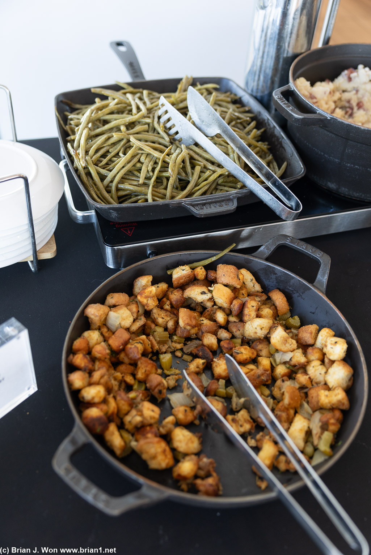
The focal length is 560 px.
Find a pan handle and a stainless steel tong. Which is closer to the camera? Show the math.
Pan handle: at (93, 489), depth ≈ 49.1 cm
Stainless steel tong: at (224, 130), depth ≈ 76.9 cm
Depths: 49.1 < 76.9
Answer: pan handle
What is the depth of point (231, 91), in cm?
96.7
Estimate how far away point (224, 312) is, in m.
0.70
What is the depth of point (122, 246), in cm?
72.5
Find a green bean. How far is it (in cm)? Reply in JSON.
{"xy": [207, 260], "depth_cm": 71.8}
